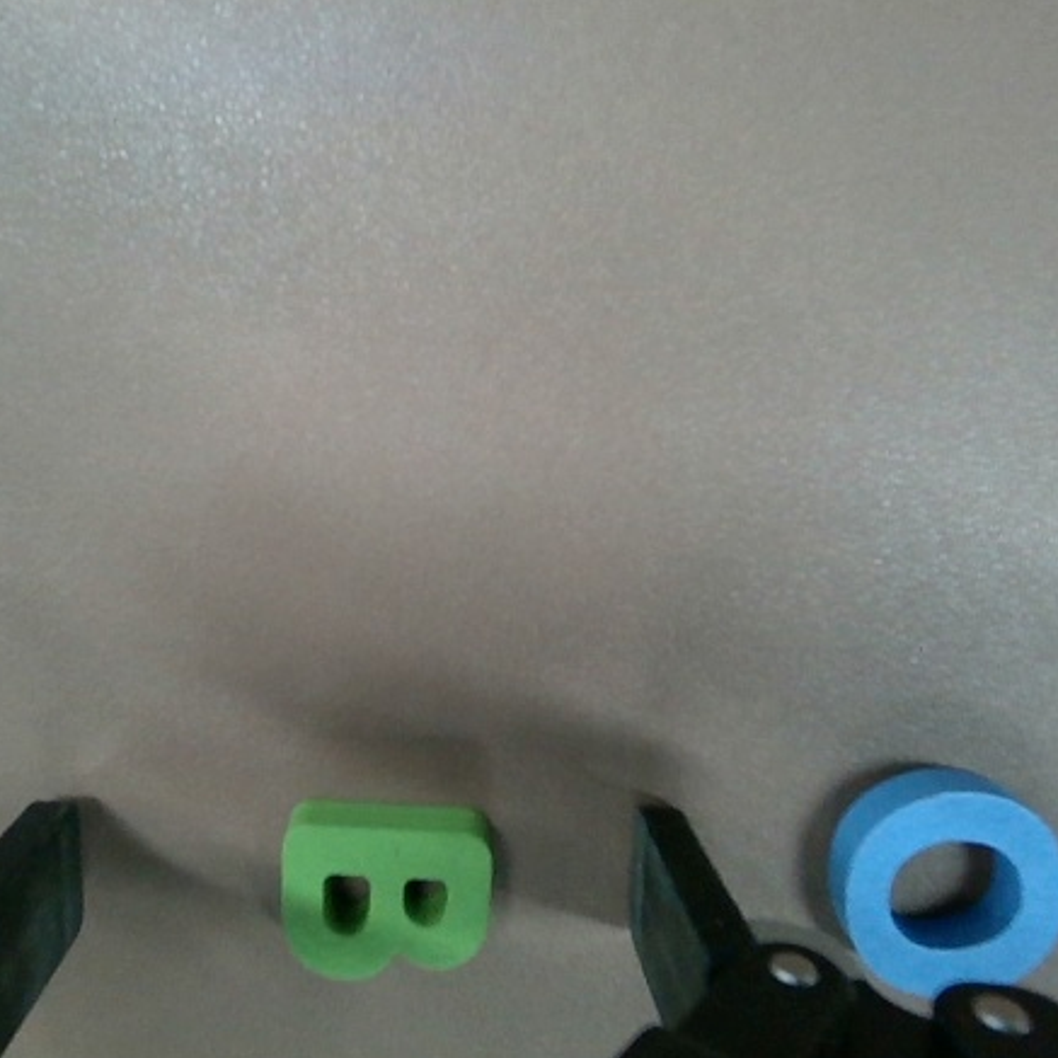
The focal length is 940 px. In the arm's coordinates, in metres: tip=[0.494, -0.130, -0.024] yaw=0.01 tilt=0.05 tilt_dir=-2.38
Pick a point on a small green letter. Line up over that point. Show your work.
Small green letter: pixel (386, 882)
Spot straight below the gripper: (357, 854)
Gap right in the picture ≈ 0.007 m
Gap up in the picture ≈ 0.009 m (measured parallel to the ground, though from here the point appears below the landing spot)
Picture right, in the arm's axes = (cos(yaw), sin(yaw)) = (cos(0.01), sin(0.01)) = (1.000, 0.010)
Picture up, in the arm's axes = (-sin(yaw), cos(yaw)) = (-0.010, 1.000)
Move = gap right * picture right + gap up * picture up = 0.007 * (1.000, 0.010) + 0.009 * (-0.010, 1.000) = (0.007, 0.009) m
New position = tip + move = (0.494, -0.130) + (0.007, 0.009) = (0.501, -0.121) m
Length of the move = sqrt(0.007^2 + 0.009^2) = 0.011 m
Lined up already (within 0.02 m)? 0.011 < 0.02, so yes
